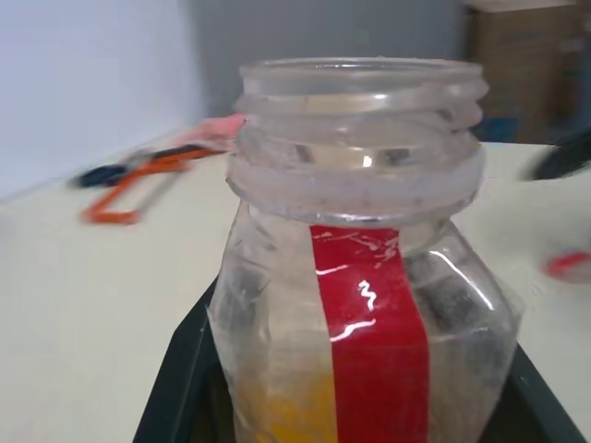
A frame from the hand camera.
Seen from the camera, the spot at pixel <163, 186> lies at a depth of 51 centimeters.
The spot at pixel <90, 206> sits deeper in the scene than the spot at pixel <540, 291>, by 20 centimeters.
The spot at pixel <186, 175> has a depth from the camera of 54 centimeters.
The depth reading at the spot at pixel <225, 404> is 7 centimeters.
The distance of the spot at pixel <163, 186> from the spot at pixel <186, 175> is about 4 centimeters.
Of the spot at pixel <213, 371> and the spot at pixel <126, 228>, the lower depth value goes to the spot at pixel <213, 371>.
